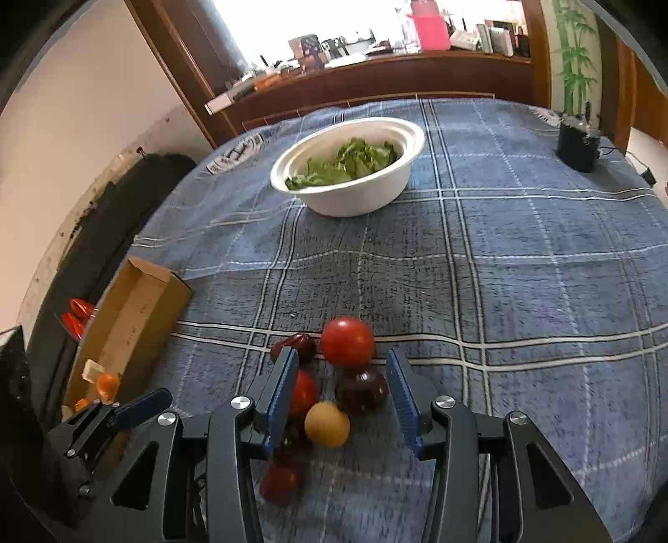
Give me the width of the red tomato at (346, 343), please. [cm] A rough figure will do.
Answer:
3 cm
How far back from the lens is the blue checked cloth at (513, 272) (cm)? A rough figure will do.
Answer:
15 cm
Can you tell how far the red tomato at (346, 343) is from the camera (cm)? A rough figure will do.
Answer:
14 cm
